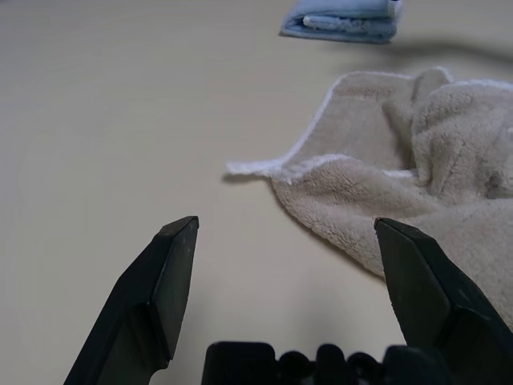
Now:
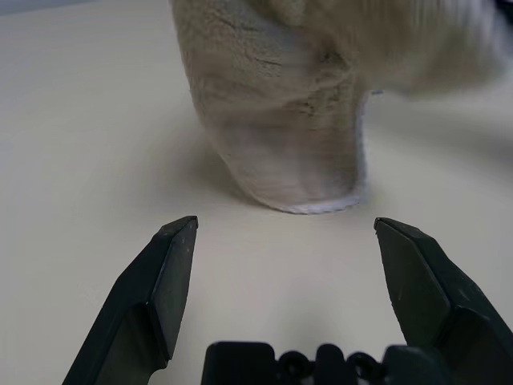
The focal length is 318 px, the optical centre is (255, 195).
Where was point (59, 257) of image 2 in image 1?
[100, 209]
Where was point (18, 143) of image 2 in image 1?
[47, 114]
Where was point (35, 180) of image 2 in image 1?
[68, 145]
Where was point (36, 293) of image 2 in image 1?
[85, 237]
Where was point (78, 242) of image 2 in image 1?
[114, 195]
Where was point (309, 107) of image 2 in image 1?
moved
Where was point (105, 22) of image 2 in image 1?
out of view
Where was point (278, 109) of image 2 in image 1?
moved
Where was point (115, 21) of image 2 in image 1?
out of view
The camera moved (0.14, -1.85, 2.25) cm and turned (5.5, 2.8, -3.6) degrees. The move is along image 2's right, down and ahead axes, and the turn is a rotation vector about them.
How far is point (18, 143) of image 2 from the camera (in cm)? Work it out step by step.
In image 1: (47, 114)
Lens distortion: small
Without the rotation = (47, 114) rotated by (-5.5, -2.8, 3.6) degrees = (34, 130)
Disparity in x = 34 - 18 = 16 px
Pixels from centre = 34 - 255 = -221 px
Depth = (focal length × move right - pixels from centre × move ahead) / disparity = (318 × 0.14 - (-221) × 2.25) / 16 = (44.52 - (-497.25)) / 16 = 541.77 / 16 = 33.9 cm
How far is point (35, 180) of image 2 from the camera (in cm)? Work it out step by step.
In image 1: (68, 145)
Lens distortion: small
Without the rotation = (68, 145) rotated by (-5.5, -2.8, 3.6) degrees = (52, 163)
Disparity in x = 52 - 35 = 17 px
Pixels from centre = 52 - 255 = -203 px
Depth = (focal length × move right - pixels from centre × move ahead) / disparity = (318 × 0.14 - (-203) × 2.25) / 17 = (44.52 - (-456.75)) / 17 = 501.27 / 17 = 29.5 cm
